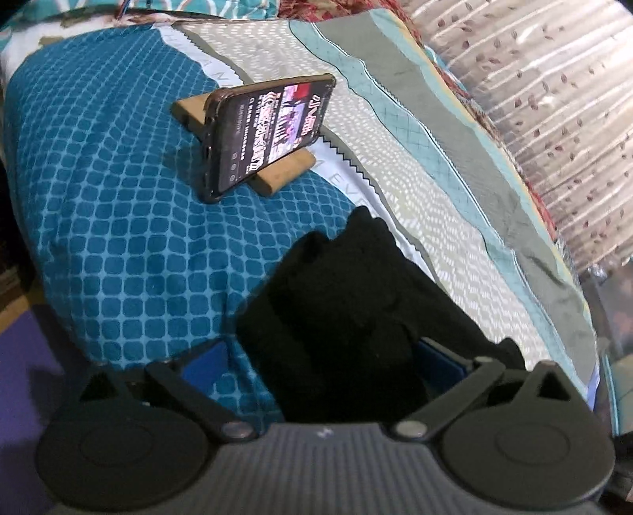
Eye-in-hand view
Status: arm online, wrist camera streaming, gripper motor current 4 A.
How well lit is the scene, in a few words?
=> Fairly bright and clear
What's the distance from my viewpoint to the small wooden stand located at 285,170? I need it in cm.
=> 22.9 cm.
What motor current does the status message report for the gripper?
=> The gripper motor current is 4 A.
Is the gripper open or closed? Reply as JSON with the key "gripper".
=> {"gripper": "open"}
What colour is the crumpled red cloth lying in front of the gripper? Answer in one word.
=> Black
